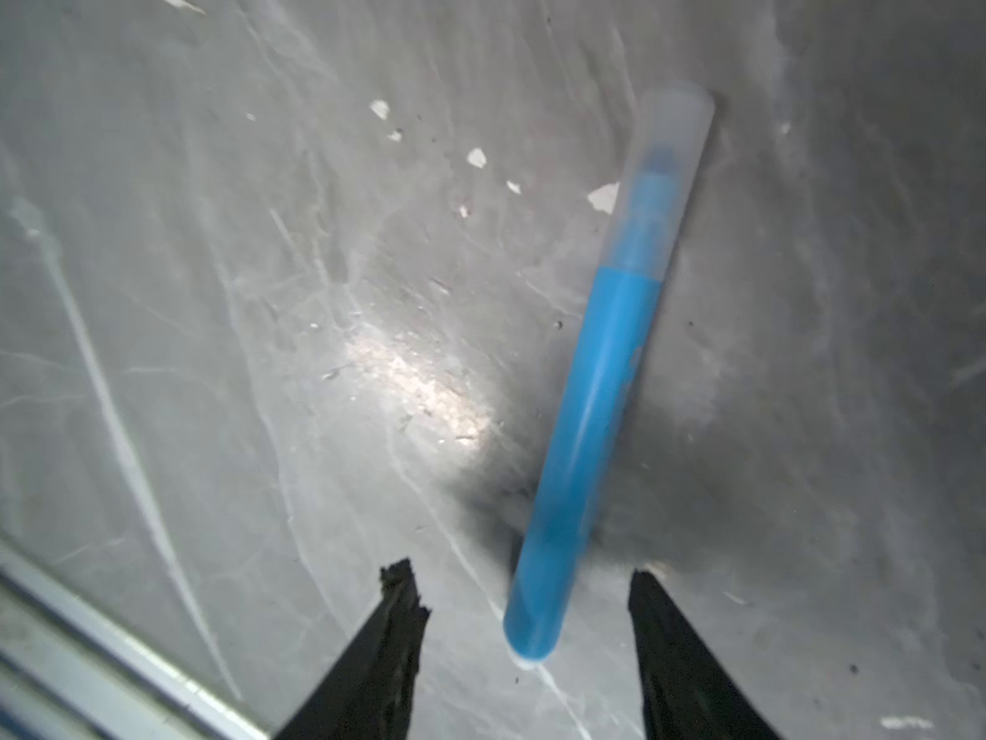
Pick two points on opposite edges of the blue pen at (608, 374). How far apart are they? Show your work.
Physical size ≈ 1.5 cm
Edges: (571, 364), (634, 381)
Size in pixels = sqrt((634 - 571)^2 + (381 - 364)^2) = 65 px
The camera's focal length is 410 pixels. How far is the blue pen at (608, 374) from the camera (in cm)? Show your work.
Distance = focal length * physical size / size in pixels = 410 * 1.5 / 65 = 9.5 cm
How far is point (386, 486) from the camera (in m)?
0.12
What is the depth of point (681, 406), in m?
0.10
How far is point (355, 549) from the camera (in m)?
0.12
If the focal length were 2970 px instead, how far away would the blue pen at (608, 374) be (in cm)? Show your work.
Distance = focal length * physical size / size in pixels = 2970 * 1.5 / 65 = 68.5 cm
